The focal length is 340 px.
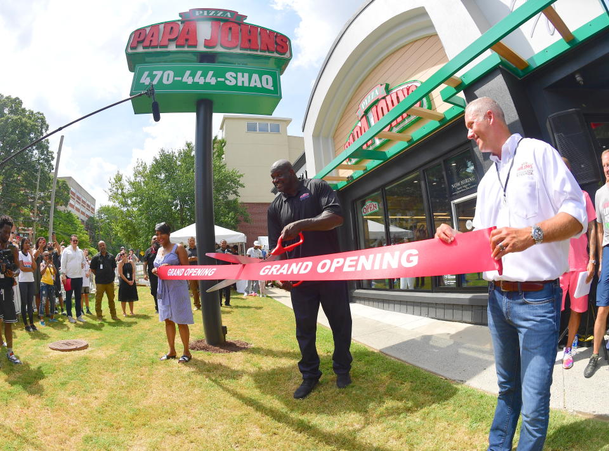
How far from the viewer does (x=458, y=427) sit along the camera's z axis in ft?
8.36

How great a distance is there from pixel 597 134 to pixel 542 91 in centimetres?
91

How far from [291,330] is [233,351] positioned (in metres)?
1.60

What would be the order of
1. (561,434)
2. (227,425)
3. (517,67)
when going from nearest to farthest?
(561,434) → (227,425) → (517,67)

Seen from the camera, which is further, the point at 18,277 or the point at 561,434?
the point at 18,277

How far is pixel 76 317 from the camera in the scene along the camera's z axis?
27.8 feet

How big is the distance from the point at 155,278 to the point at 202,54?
221 inches

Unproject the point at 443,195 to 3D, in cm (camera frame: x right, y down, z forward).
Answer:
(271, -59, 661)

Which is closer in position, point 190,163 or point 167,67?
point 167,67

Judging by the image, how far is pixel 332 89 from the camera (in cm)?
982

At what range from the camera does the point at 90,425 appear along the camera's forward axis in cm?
299

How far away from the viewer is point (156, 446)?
260 cm

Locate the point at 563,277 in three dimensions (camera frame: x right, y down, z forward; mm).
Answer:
(2759, 557, 3600)

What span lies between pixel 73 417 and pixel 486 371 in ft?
13.4

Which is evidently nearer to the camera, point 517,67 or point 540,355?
point 540,355

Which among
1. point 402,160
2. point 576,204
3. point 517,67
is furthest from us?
point 402,160

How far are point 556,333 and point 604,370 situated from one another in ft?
7.72

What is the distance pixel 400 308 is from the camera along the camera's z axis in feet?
25.2

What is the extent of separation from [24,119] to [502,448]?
165 ft

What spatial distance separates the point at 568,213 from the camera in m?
1.53

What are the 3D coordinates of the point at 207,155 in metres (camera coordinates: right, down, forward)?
(-1.62, -1.16, 5.66)

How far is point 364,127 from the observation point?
8.65 metres

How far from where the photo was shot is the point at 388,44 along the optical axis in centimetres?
790
